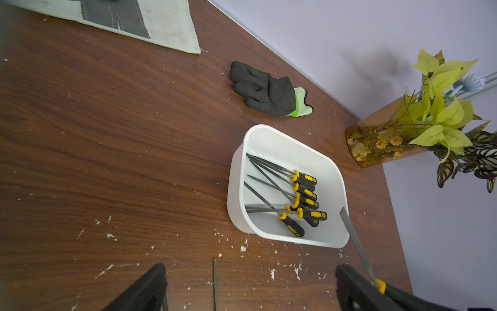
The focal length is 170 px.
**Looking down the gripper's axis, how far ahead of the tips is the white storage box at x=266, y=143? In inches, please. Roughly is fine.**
9 in

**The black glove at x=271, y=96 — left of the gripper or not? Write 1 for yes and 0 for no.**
0

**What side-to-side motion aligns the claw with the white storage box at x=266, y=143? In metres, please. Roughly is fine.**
right 0.03 m

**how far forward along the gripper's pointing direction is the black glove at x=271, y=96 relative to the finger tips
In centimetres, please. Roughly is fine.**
36 cm

